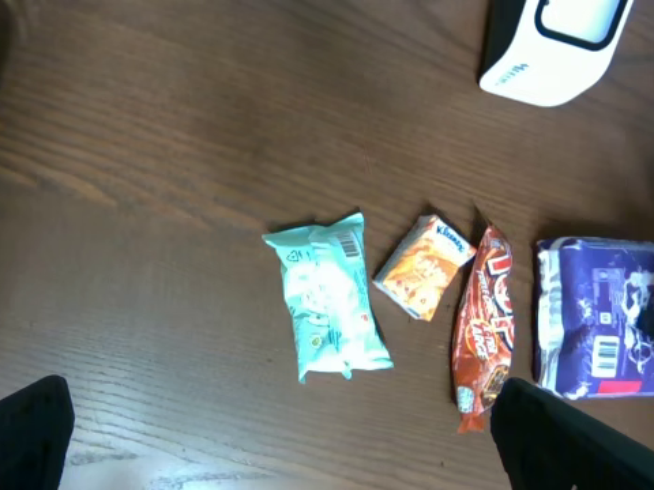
To get my fingers lined up with the green packet at (320, 251), which way and how far do I move sideways?
3.1 centimeters right
How far should the hand move laterally to line up with the orange snack packet at (484, 325)?
16.8 centimeters right
Quick check: fingertips to the orange snack packet at (484, 325), along the approach axis, how far?
around 22.7 centimeters
